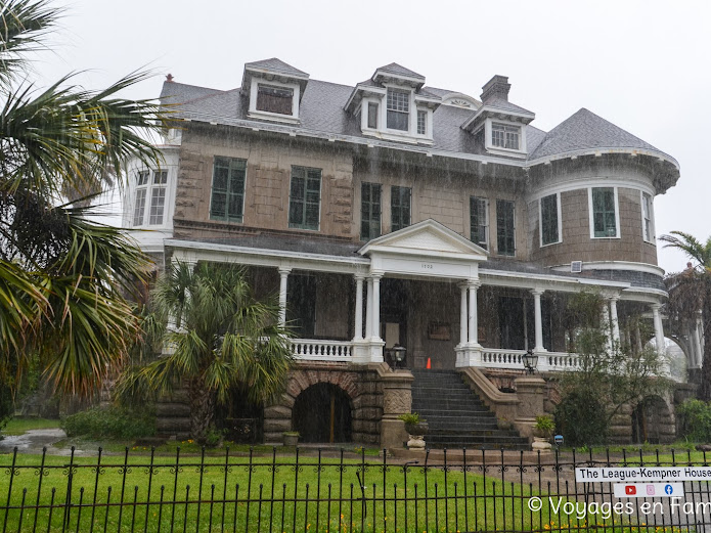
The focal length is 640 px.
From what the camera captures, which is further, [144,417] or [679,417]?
[679,417]

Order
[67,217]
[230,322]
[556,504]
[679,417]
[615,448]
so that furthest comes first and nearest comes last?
[679,417] → [615,448] → [230,322] → [556,504] → [67,217]

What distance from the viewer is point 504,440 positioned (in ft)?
51.4

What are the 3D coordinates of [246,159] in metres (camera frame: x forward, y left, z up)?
(22.07, 3.75, 3.68)

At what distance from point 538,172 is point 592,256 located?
3.90 m

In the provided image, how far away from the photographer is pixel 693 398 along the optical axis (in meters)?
22.0

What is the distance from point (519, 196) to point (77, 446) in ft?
59.1

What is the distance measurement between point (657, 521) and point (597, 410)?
30.7 feet

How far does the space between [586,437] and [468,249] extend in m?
6.40

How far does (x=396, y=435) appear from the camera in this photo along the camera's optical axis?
1518 centimetres

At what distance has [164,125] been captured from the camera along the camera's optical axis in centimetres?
802

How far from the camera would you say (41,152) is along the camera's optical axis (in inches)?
280

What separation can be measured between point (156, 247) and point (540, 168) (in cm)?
1450

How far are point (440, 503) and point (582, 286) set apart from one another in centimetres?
1359

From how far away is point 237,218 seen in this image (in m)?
21.8

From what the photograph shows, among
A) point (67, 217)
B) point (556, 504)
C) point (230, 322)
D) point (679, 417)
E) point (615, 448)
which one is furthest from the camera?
point (679, 417)

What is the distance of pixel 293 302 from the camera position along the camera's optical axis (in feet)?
70.3

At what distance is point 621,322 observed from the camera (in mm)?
21836

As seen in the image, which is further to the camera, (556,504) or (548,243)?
(548,243)

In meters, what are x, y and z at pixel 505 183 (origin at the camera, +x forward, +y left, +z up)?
(25.24, -5.89, 3.25)

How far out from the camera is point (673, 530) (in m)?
7.93

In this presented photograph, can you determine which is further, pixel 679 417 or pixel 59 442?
pixel 679 417

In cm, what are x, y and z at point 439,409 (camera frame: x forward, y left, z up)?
(1697, -221, -377)
